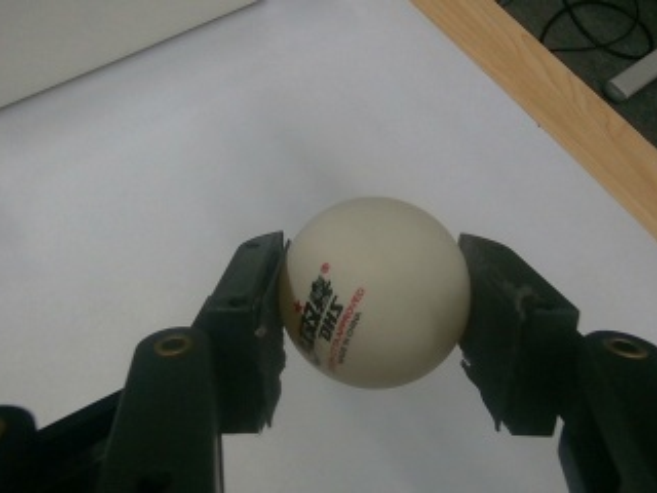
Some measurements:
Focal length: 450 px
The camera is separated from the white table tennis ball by 3.2 in.
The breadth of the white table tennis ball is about 1.5 in.
